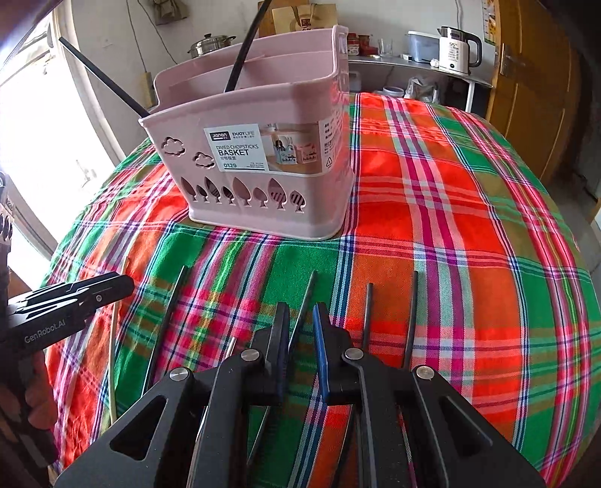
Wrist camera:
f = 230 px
* **the spot at (325, 63) depth from viewpoint:** 0.102 m
* **more remote of the spot at (307, 57) and the spot at (134, 206):** The spot at (134, 206)
* **measured depth of the spot at (153, 347):** 0.130 m
* **depth at the spot at (126, 167):** 0.332 m
* **foreground pick, the spot at (195, 360) vs the spot at (239, 110):** The spot at (239, 110)
